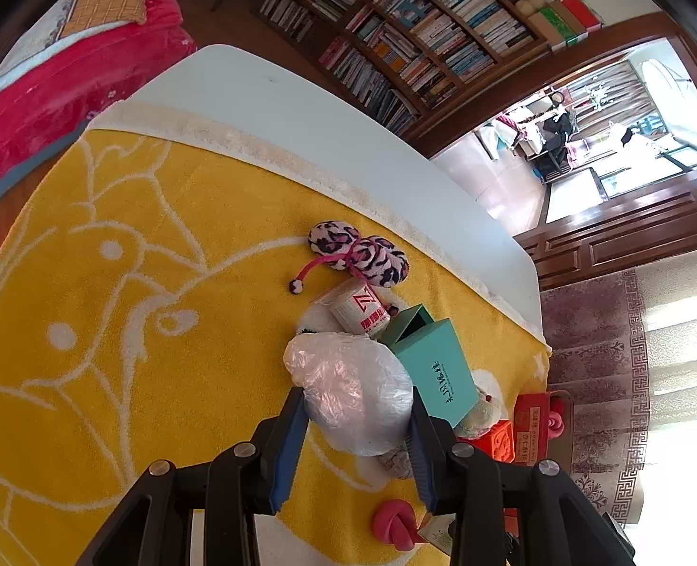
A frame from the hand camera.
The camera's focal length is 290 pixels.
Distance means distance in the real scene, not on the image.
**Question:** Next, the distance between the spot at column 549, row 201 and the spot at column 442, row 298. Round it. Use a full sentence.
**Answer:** distance from the spot at column 549, row 201 to the spot at column 442, row 298 is roughly 442 cm

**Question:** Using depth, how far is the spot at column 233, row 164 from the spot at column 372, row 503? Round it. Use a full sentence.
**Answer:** The 3D distance between the spot at column 233, row 164 and the spot at column 372, row 503 comes to 34 cm.

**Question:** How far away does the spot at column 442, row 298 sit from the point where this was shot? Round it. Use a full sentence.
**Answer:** The camera's distance to the spot at column 442, row 298 comes out to 35 cm.

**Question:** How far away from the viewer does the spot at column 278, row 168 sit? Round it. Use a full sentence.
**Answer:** From the lens, the spot at column 278, row 168 is about 27 cm away.

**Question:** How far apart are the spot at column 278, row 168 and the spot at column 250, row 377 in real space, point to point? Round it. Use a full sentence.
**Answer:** The distance from the spot at column 278, row 168 to the spot at column 250, row 377 is 20 cm.

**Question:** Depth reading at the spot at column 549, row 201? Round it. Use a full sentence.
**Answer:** The spot at column 549, row 201 appears at a camera distance of 347 cm.

